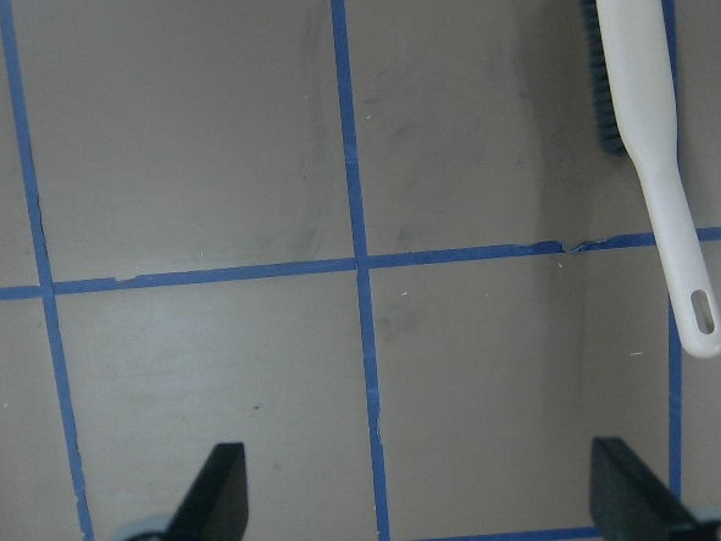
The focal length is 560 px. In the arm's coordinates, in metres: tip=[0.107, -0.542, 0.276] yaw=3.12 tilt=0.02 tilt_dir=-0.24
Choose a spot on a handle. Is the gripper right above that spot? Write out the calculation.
Handle: at (700, 326)
Spot straight below the gripper: (396, 291)
Offset right in the picture ≈ 0.188 m
Offset up in the picture ≈ -0.010 m
Picture right, in the arm's axes = (cos(yaw), sin(yaw)) = (cos(3.12), sin(3.12)) = (-1.000, 0.022)
Picture up, in the arm's axes = (-sin(yaw), cos(yaw)) = (-0.022, -1.000)
Move = offset right · picture right + offset up · picture up = 0.188 · (-1.000, 0.022) + (-0.010) · (-0.022, -1.000) = (-0.188, 0.014) m
New position = tip + move = (0.107, -0.542) + (-0.188, 0.014) = (-0.081, -0.528) m
Length of the move = √((-0.188)² + 0.014²) = 0.189 m
Lined up (within 0.02 m)? 0.189 ≥ 0.02, so no
